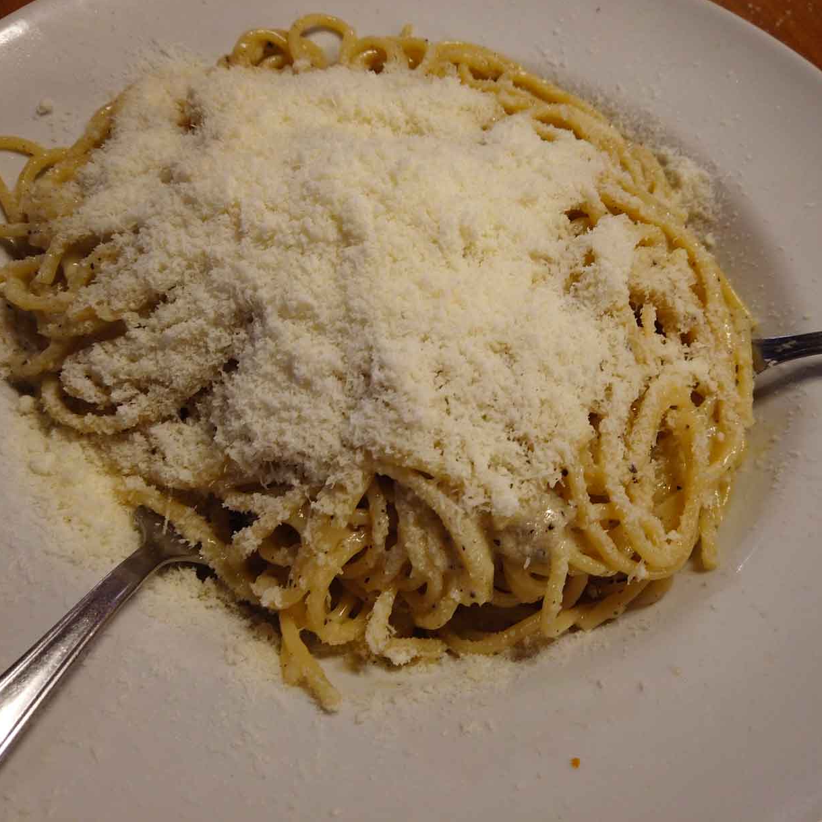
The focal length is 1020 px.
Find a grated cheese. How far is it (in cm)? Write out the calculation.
Location: (348, 283)
Opposite edges: (66, 230), (702, 366)
Span in pixels = sqrt((702 - 66)**2 + (366 - 230)**2) = 650 px
Physical span ~ 14.5 cm
Depth = focal length * physical span / span in pixels = 1020 * 14.5 / 650 = 22.8 cm
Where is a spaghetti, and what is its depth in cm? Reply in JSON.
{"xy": [390, 506], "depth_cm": 23.1}
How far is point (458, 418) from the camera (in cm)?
21.4
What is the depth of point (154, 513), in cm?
22.9
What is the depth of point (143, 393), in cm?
23.9
